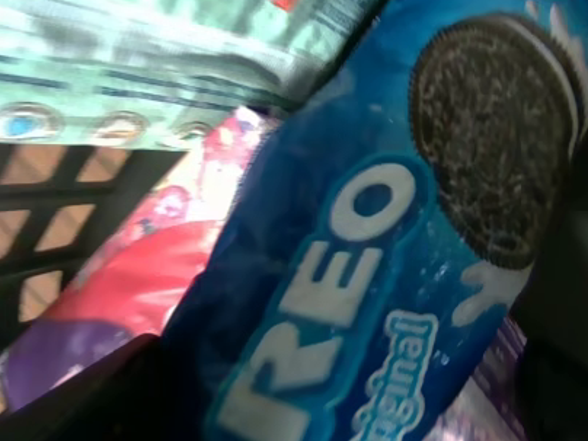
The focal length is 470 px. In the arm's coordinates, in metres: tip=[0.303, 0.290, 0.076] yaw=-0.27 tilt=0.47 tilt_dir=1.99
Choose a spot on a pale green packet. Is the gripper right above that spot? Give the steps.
Pale green packet: at (131, 19)
Where the gripper would land: (333, 361)
Offset right in the picture ~ -0.030 m
Offset up in the picture ~ 0.064 m
Picture right, in the arm's axes = (cos(yaw), sin(yaw)) = (cos(-0.27), sin(-0.27)) = (0.964, -0.267)
Picture up, in the arm's axes = (-sin(yaw), cos(yaw)) = (0.267, 0.964)
Move = offset right * picture right + offset up * picture up = -0.030 * (0.964, -0.267) + 0.064 * (0.267, 0.964) = (-0.012, 0.070) m
Goal = tip + move = (0.303, 0.290) + (-0.012, 0.070) = (0.291, 0.360) m
Distance to move = sqrt((-0.012)**2 + 0.070**2) = 0.071 m
Lined up (within 0.02 m)? 0.071 >= 0.02, so no
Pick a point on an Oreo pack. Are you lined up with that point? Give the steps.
Oreo pack: at (350, 267)
Where the gripper would land: (333, 361)
Offset right in the picture ~ 0.006 m
Offset up in the picture ~ 0.022 m
Picture right, in the arm's axes = (cos(yaw), sin(yaw)) = (cos(-0.27), sin(-0.27)) = (0.964, -0.267)
Picture up, in the arm's axes = (-sin(yaw), cos(yaw)) = (0.267, 0.964)
Move = offset right * picture right + offset up * picture up = 0.006 * (0.964, -0.267) + 0.022 * (0.267, 0.964) = (0.012, 0.020) m
Goal = tip + move = (0.303, 0.290) + (0.012, 0.020) = (0.315, 0.310) m
Distance to move = sqrt(0.012**2 + 0.020**2) = 0.023 m
Lined up (within 0.02 m)? 0.023 >= 0.02, so no
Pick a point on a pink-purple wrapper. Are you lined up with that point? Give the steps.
Pink-purple wrapper: at (118, 294)
Where the gripper would land: (333, 361)
Offset right in the picture ~ -0.060 m
Offset up in the picture ~ 0.005 m
Picture right, in the arm's axes = (cos(yaw), sin(yaw)) = (cos(-0.27), sin(-0.27)) = (0.964, -0.267)
Picture up, in the arm's axes = (-sin(yaw), cos(yaw)) = (0.267, 0.964)
Move = offset right * picture right + offset up * picture up = -0.060 * (0.964, -0.267) + 0.005 * (0.267, 0.964) = (-0.057, 0.021) m
Goal = tip + move = (0.303, 0.290) + (-0.057, 0.021) = (0.246, 0.311) m
Distance to move = sqrt((-0.057)**2 + 0.021**2) = 0.061 m
Lined up (within 0.02 m)? 0.061 >= 0.02, so no
